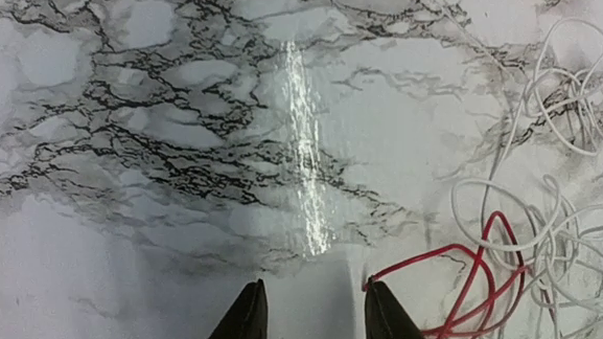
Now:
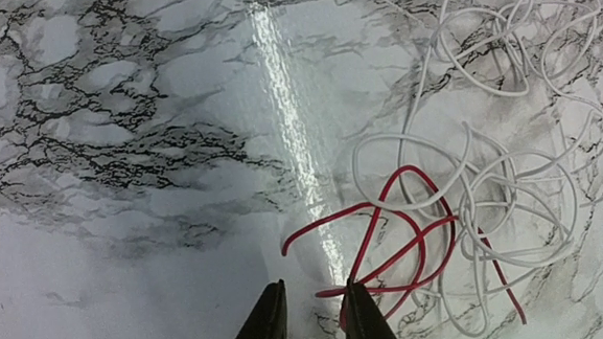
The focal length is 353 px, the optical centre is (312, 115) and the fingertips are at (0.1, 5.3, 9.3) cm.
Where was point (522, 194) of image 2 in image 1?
[583, 249]
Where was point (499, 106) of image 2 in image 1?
[568, 165]
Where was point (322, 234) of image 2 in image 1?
[405, 274]
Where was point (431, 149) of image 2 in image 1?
[511, 198]
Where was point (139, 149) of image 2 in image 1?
[227, 158]
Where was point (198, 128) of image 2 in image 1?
[296, 146]
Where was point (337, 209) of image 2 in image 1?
[424, 250]
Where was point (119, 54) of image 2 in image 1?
[218, 53]
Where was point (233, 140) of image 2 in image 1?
[332, 165]
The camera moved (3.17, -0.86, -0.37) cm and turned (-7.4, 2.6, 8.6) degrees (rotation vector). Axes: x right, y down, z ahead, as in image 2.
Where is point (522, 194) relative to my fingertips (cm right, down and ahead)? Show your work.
In image 1: (583, 249)
Lens distortion: too large to triangulate
Estimated depth ≈ 14.6 cm
Right of the camera ≈ 10.0 cm
Down from the camera ≈ 3.8 cm
From the fingertips = (right, down, depth) − fingertips = (10.0, 3.8, 14.6) − (0.1, 5.3, 9.3) = (9.9, -1.5, 5.3) cm
Would closing now pinch that exact spot? no
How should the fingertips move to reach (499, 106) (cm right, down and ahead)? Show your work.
In image 1: (568, 165)
Lens distortion: too large to triangulate
Estimated depth ≈ 14.8 cm
Right of the camera ≈ 8.6 cm
Down from the camera ≈ -0.4 cm
From the fingertips = (right, down, depth) − fingertips = (8.6, -0.4, 14.8) − (0.1, 5.3, 9.3) = (8.5, -5.7, 5.5) cm
Would closing now pinch that exact spot? no
